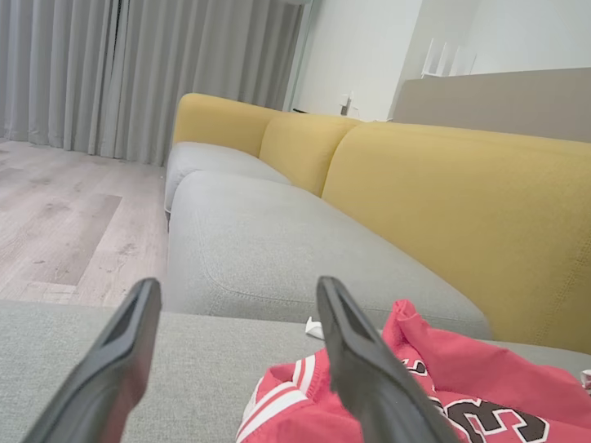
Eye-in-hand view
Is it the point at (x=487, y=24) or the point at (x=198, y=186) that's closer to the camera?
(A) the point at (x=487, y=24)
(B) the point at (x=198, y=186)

B

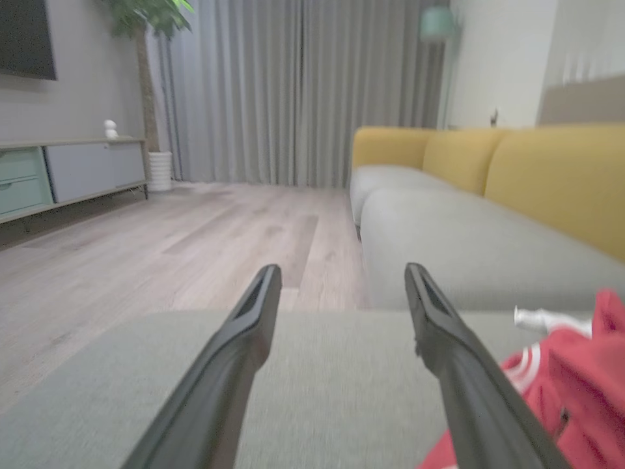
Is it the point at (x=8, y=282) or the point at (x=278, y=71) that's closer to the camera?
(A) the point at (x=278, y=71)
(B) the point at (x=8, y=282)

B

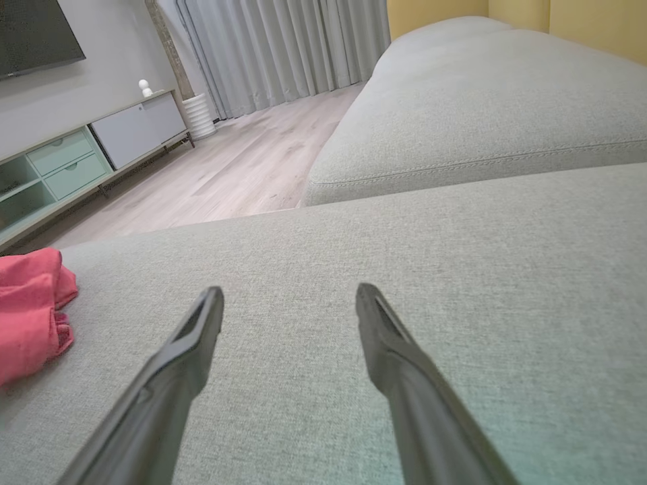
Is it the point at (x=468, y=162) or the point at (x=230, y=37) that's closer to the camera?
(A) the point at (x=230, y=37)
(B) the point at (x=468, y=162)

B

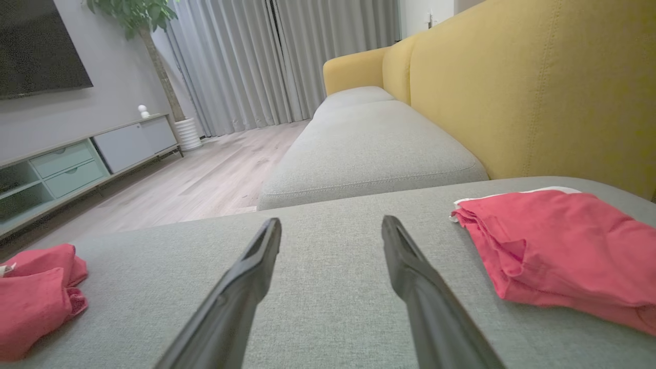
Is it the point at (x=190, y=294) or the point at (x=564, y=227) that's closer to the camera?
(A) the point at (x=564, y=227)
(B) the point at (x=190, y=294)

A

